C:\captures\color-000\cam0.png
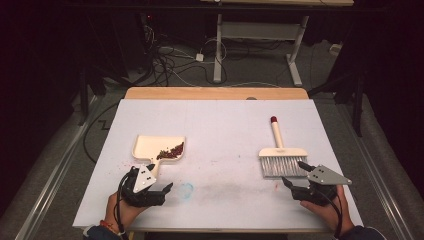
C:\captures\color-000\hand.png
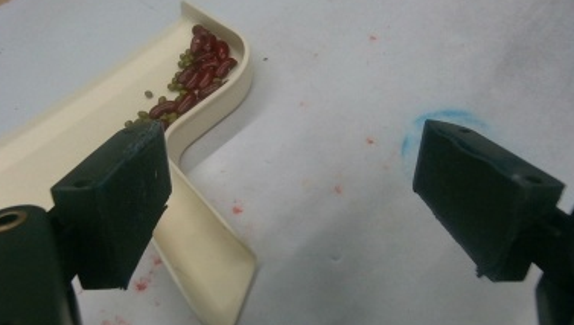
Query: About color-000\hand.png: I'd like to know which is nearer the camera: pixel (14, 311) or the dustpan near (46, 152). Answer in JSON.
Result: {"value": "pixel (14, 311)"}
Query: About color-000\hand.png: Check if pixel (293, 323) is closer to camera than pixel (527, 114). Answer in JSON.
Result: {"value": true}
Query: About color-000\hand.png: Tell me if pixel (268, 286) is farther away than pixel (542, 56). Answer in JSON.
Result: {"value": false}
